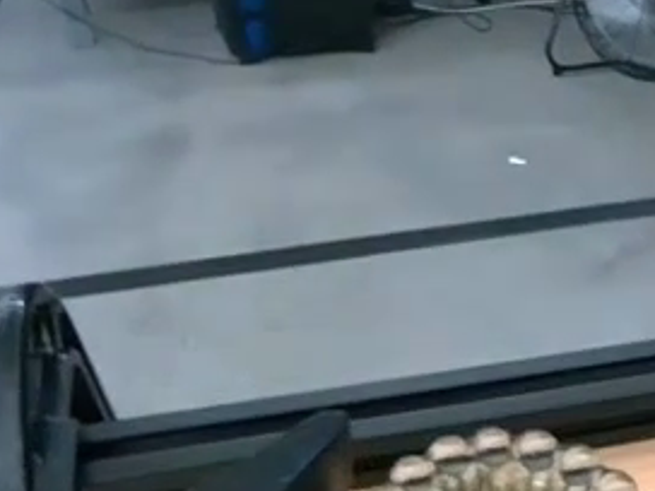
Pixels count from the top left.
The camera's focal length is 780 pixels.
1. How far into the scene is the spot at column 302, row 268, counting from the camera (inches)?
Approximately 65.0 in.
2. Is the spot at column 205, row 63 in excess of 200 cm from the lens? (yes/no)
Yes
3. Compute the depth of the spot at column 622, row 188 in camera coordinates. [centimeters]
Somewhere near 176.8 cm.
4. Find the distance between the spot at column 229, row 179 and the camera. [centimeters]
Somewhere near 196.6 cm.
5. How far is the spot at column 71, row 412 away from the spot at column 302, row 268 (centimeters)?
Just about 142.9 cm.
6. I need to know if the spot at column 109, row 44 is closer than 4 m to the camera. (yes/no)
Yes
